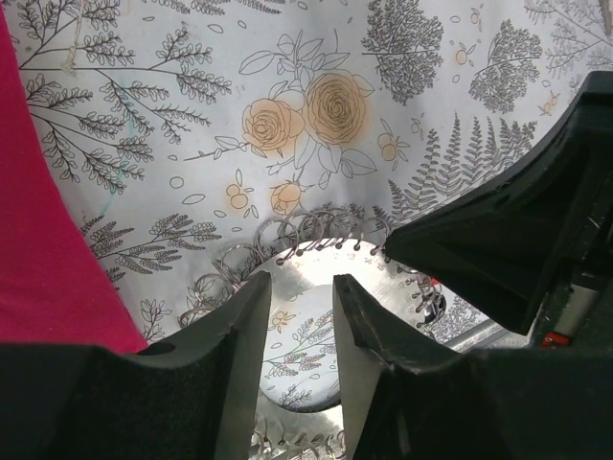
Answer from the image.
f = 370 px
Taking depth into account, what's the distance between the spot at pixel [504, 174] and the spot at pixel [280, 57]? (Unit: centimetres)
12.2
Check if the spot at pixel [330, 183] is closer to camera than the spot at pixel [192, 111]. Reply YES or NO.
NO.
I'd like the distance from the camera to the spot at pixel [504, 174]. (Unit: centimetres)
16.1
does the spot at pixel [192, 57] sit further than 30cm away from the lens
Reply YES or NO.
NO.
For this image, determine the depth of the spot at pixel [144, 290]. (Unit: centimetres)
18.2
